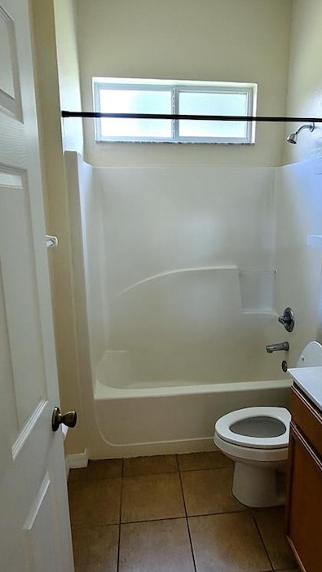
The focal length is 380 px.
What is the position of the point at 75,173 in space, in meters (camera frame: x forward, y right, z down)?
(1.89, -0.42, -0.55)

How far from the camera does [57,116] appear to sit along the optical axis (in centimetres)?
175

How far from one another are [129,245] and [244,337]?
1097mm

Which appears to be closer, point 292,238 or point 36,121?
point 36,121

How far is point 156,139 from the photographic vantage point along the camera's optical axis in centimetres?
258

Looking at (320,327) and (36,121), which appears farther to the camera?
(320,327)

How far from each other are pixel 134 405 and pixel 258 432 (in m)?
0.70

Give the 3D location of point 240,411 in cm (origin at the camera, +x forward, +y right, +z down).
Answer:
(197, 42, 66)

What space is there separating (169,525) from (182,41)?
9.02 feet

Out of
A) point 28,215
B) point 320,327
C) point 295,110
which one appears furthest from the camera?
point 295,110

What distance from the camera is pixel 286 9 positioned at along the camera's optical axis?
2.41m

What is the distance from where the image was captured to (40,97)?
1.70 meters

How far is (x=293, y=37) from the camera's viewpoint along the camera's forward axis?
2.40 metres

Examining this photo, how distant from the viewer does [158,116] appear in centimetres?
198

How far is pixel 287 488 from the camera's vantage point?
1.46 m

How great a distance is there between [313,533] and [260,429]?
28.6 inches

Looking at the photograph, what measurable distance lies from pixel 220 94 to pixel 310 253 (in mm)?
1303

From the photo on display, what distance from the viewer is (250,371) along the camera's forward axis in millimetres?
2802

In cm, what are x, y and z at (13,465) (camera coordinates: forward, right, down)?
(77, -29, 36)

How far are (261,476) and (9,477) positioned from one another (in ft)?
4.55

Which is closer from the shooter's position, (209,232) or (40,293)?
(40,293)

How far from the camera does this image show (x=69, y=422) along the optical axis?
3.47 feet

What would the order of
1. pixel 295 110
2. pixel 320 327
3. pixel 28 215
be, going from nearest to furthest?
pixel 28 215 → pixel 320 327 → pixel 295 110
